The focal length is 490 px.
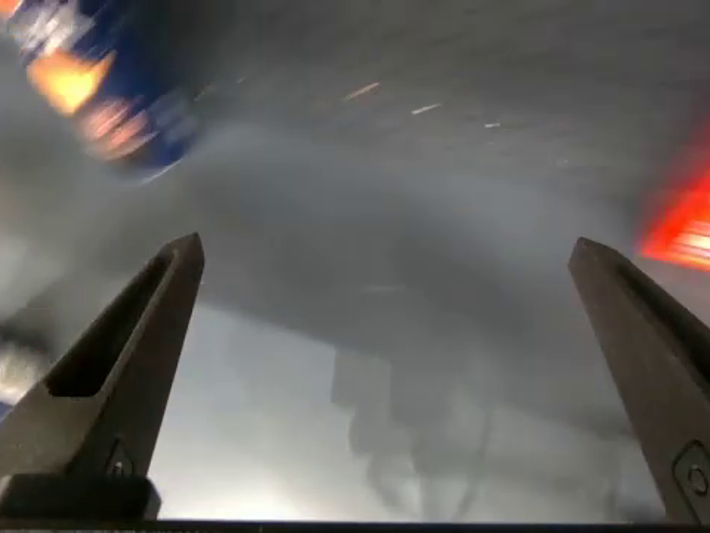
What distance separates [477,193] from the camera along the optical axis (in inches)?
14.49

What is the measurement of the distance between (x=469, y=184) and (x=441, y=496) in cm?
22.1

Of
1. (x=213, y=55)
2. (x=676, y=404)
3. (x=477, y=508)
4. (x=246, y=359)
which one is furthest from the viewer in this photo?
(x=213, y=55)

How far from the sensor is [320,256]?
0.350m

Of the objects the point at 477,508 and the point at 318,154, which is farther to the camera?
the point at 318,154

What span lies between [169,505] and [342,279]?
0.173 metres

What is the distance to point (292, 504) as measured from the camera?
271 millimetres

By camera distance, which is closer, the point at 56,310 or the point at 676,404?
the point at 676,404

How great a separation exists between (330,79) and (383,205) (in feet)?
0.328

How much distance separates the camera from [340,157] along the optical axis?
15.34 inches

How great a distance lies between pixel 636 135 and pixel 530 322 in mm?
136

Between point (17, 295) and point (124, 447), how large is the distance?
0.342 m

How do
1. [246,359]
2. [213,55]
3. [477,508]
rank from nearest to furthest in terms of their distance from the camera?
1. [477,508]
2. [246,359]
3. [213,55]

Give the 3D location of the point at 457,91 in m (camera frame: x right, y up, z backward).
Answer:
(0.070, 0.120, -0.329)

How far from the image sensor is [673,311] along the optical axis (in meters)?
0.093

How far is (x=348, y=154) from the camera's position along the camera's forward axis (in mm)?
386

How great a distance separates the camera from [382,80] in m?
0.343

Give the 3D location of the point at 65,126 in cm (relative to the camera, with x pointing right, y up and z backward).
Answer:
(-26.3, 12.7, -43.9)

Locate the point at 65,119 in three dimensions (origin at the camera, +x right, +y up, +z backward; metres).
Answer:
(-0.266, 0.135, -0.443)

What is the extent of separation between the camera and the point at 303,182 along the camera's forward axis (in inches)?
15.09

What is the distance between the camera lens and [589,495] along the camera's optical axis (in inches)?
10.48

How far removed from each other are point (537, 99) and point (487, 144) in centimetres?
5.0

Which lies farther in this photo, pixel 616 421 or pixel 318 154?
pixel 318 154
